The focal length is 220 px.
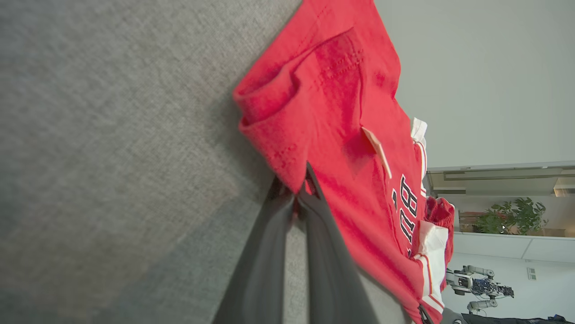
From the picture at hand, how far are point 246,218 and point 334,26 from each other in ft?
0.426

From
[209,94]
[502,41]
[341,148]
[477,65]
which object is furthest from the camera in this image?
[477,65]

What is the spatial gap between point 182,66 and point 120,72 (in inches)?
0.71

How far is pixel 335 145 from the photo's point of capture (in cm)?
13.6

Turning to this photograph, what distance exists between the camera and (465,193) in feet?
10.624

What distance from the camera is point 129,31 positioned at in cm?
6.0

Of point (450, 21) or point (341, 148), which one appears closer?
point (341, 148)

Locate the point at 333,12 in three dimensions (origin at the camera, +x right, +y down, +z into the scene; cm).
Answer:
(2.9, -9.2, 13.8)

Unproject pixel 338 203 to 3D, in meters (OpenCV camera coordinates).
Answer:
(0.031, 0.029, 0.134)

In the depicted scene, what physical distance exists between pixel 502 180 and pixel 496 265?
3.825 feet

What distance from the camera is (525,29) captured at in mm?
468

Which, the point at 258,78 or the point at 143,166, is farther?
the point at 258,78

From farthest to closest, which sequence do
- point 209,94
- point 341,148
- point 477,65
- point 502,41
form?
point 477,65 > point 502,41 > point 341,148 > point 209,94

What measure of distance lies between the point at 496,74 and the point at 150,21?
2.598 feet

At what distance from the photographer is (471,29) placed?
50.9 cm

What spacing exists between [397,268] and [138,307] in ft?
0.751

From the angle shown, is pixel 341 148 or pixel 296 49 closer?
pixel 296 49

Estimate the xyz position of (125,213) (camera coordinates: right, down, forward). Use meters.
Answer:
(-0.047, 0.016, 0.061)

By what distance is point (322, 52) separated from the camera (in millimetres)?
121

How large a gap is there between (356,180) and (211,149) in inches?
4.17

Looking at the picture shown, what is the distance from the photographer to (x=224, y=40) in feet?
0.273

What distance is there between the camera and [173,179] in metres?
0.070

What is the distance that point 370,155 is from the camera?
0.539 ft
